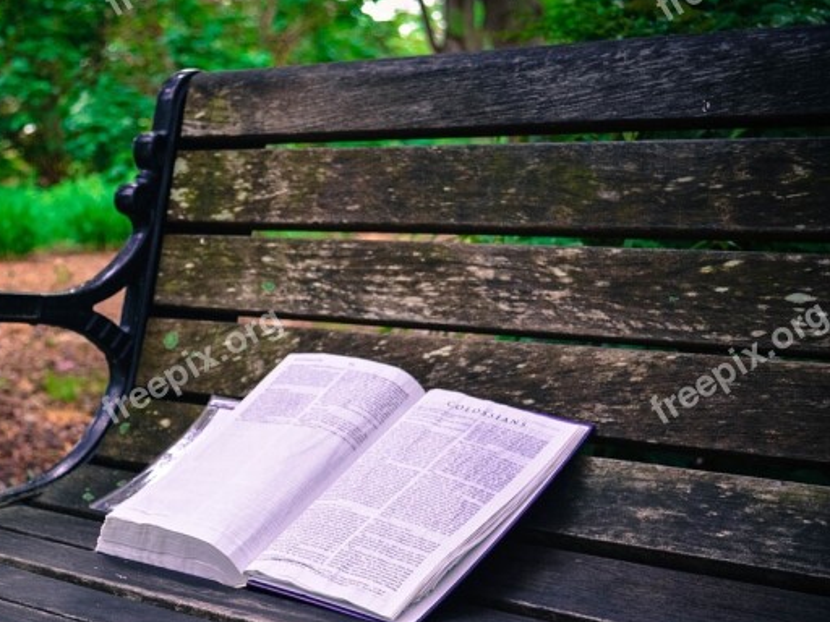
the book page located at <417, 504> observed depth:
52.9 in
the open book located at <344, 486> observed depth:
54.3 in
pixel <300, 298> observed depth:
64.6 in
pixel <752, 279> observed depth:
54.7 in
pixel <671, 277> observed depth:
56.1 in
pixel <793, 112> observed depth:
54.2 in
